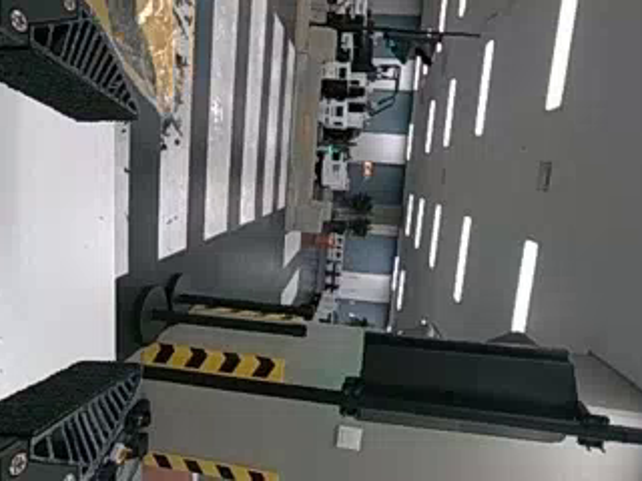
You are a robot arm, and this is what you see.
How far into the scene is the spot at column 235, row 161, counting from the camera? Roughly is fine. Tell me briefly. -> 3.8 metres or so.
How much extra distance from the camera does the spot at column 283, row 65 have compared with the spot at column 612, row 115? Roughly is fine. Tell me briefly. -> Approximately 2.4 metres.
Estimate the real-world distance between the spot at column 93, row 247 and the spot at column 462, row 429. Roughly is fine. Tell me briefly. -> About 1.5 metres.
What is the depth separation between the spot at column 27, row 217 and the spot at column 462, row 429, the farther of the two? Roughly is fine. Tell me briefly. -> The spot at column 462, row 429 sits 1.2 metres further back.
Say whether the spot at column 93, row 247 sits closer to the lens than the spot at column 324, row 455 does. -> Yes
